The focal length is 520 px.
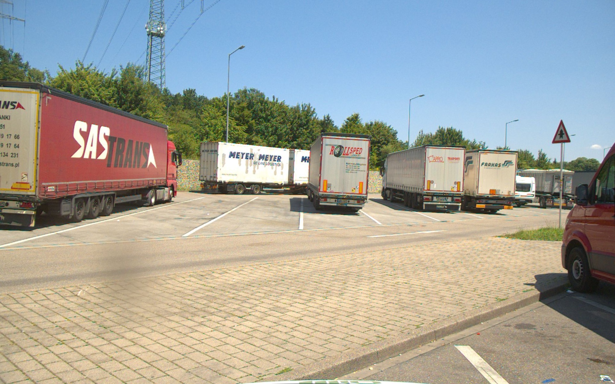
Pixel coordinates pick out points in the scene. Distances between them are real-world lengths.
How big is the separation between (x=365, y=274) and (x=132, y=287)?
3612 millimetres

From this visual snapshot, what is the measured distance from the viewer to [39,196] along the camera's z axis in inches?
582

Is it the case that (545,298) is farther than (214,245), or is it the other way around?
(214,245)

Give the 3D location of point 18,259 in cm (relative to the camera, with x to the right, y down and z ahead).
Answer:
(-575, 132, 1010)

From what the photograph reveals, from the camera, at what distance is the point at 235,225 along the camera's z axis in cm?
1912

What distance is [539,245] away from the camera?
13208 millimetres

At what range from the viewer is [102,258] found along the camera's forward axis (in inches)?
411

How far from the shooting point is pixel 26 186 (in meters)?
14.6

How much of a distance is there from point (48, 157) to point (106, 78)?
33.2 metres

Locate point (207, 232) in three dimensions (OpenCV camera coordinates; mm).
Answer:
(-3425, 1340, 16784)

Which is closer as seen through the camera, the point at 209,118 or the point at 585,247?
the point at 585,247

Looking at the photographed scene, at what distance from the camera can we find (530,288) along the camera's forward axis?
308 inches

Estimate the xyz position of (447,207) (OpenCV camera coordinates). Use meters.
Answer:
(8.48, 1.11, 32.36)

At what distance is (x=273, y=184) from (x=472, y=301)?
39864 mm

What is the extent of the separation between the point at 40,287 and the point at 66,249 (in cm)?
510

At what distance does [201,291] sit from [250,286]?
0.68 metres

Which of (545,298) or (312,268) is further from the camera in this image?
(312,268)

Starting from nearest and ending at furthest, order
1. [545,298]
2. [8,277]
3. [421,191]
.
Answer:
[545,298] < [8,277] < [421,191]

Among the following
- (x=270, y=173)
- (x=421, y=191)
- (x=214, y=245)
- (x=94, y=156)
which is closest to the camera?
(x=214, y=245)

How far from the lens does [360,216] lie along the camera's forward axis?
85.9 ft

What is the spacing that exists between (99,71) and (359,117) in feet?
117

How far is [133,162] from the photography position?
22.6 m

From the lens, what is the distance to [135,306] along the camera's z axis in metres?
5.90
